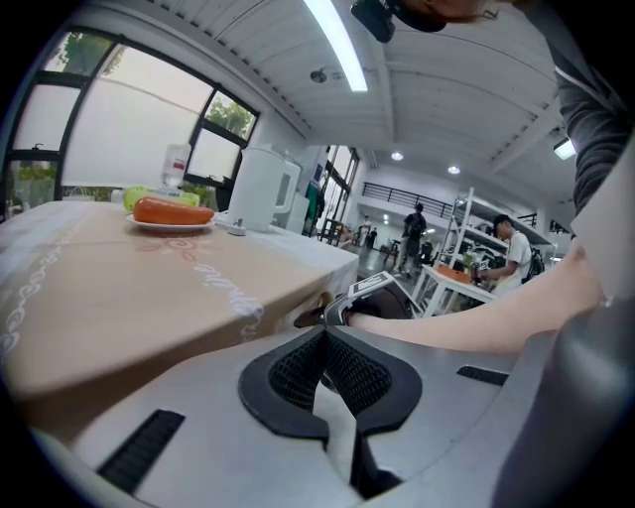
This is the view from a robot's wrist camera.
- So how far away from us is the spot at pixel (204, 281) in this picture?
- 0.11 m
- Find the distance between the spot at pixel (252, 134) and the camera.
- 2.19 m
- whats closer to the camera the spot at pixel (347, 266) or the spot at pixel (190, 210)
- The spot at pixel (190, 210)
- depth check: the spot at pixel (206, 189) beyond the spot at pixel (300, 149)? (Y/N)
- N
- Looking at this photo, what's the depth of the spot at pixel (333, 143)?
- 2.86 m
